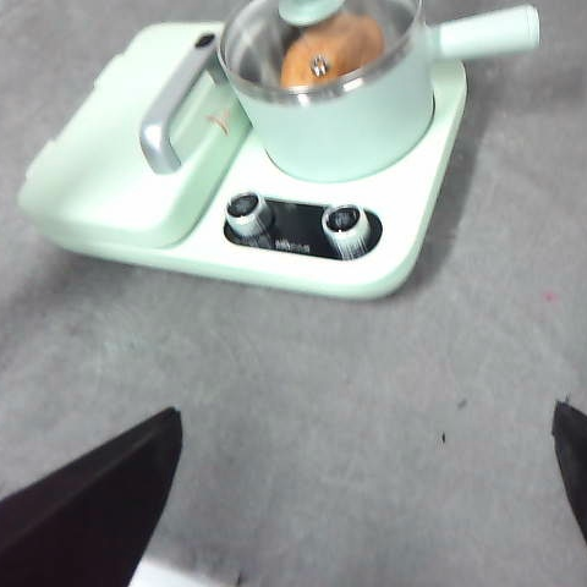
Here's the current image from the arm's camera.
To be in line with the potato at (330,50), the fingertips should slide 26 millimetres left.
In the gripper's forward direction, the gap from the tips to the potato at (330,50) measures 333 millimetres.
